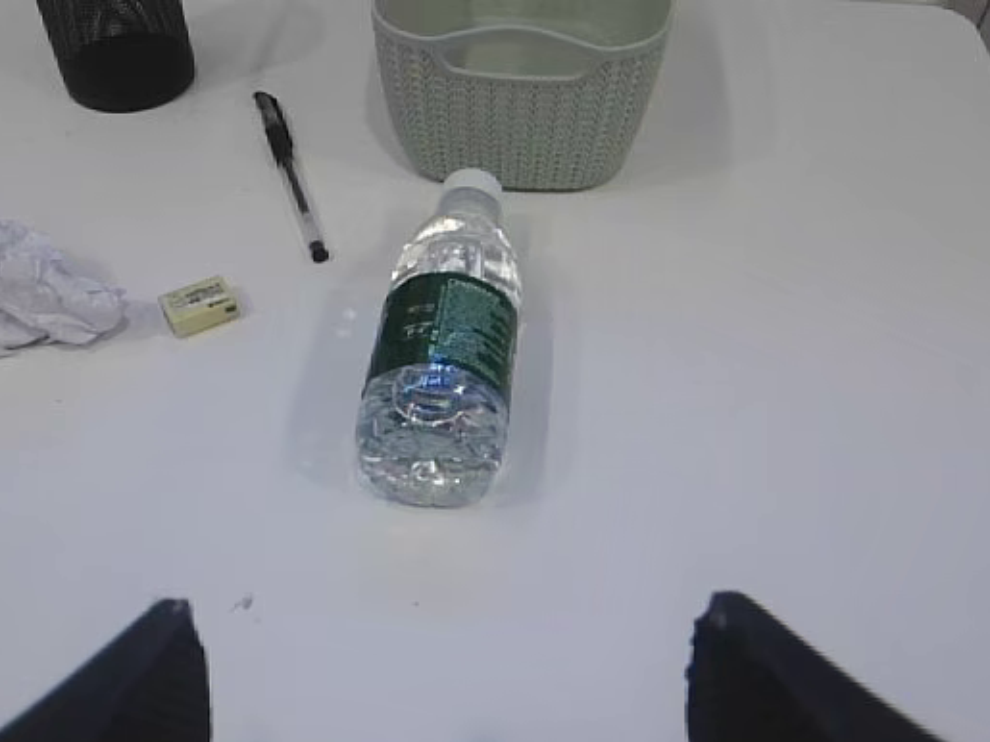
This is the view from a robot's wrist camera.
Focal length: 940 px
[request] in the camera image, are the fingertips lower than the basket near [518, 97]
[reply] Yes.
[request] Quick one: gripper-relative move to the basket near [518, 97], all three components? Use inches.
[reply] It needs 1.7 inches right, 1.1 inches up and 15.2 inches forward.
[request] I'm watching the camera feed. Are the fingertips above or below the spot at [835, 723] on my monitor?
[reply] In the photo, the fingertips are above the spot at [835, 723].
